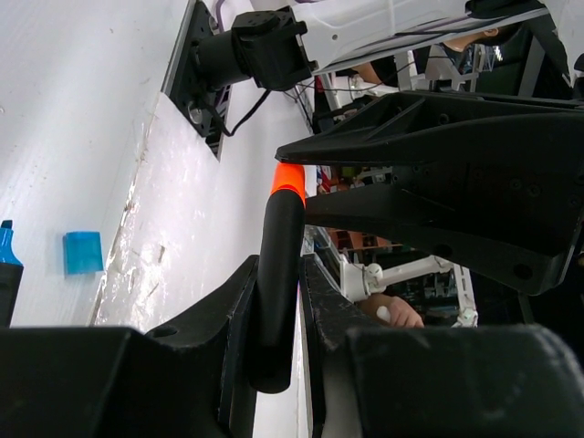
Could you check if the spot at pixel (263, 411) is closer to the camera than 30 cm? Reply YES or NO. NO
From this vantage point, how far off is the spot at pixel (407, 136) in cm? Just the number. 14.9
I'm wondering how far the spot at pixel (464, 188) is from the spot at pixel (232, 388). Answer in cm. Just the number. 15.1
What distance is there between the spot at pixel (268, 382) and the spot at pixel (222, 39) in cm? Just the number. 43.6
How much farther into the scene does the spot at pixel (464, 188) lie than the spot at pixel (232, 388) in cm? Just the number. 10.5
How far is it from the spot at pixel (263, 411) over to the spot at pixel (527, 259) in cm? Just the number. 47.9
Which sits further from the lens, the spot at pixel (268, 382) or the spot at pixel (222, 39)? spot at pixel (222, 39)
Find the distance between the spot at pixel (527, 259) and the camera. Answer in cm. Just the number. 14.5
